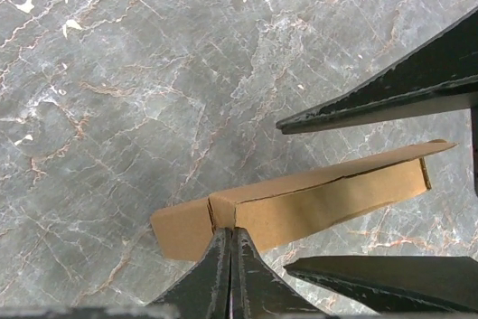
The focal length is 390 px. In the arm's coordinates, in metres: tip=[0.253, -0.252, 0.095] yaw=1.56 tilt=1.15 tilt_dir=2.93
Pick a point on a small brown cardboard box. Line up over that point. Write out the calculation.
Small brown cardboard box: at (285, 208)
Where the gripper would land: (187, 247)
Error right in the image ~ 0.026 m
Error up in the image ~ 0.013 m
Image right, in the arm's axes = (cos(yaw), sin(yaw)) = (cos(1.56), sin(1.56)) = (0.011, 1.000)
Image up, in the arm's axes = (-sin(yaw), cos(yaw)) = (-1.000, 0.011)
Move = error right * image right + error up * image up = 0.026 * (0.011, 1.000) + 0.013 * (-1.000, 0.011) = (-0.013, 0.026) m
Target = tip + move = (0.253, -0.252) + (-0.013, 0.026) = (0.240, -0.226) m
Distance to move = sqrt((-0.013)**2 + 0.026**2) = 0.029 m
Already lined up (within 0.02 m)? 0.029 >= 0.02, so no
